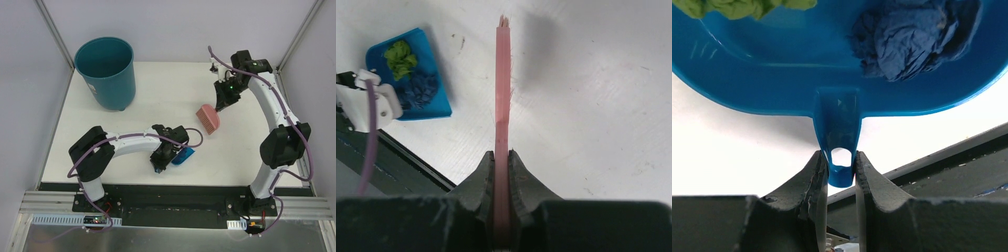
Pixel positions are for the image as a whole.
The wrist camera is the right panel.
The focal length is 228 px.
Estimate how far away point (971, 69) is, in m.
0.087
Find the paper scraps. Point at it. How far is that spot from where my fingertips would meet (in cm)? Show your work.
Where the fingertips would meet: pixel (845, 160), depth ≈ 14.9 cm
Paper scraps: pixel (914, 37), depth ≈ 8.6 cm
Forward = object depth − fingertip depth = 8.6 − 14.9 = -6.3 cm
Right of the fingertips ≈ 2.7 cm
Down from the fingertips ≈ -5.5 cm
Total distance = √(forward² + right² + down²) = √((-6.3)² + 2.7² + (-5.5)²) = 8.8 cm
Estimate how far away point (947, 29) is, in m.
0.084
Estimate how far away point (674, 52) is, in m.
0.075
